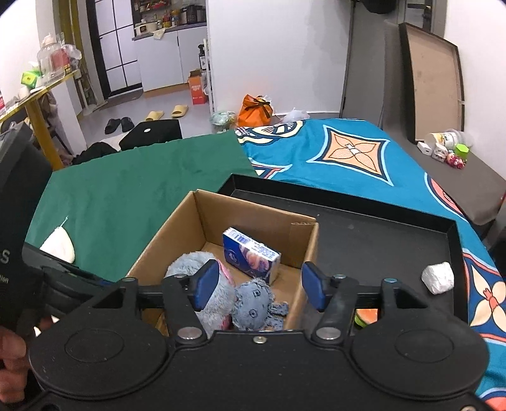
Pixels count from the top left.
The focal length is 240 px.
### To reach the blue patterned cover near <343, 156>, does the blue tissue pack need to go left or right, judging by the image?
right

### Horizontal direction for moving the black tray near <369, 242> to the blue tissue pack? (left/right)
left

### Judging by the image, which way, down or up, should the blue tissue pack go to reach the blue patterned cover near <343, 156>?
up

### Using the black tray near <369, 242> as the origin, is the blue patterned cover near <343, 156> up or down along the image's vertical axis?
up

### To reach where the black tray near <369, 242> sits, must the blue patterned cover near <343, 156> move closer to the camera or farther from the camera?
closer

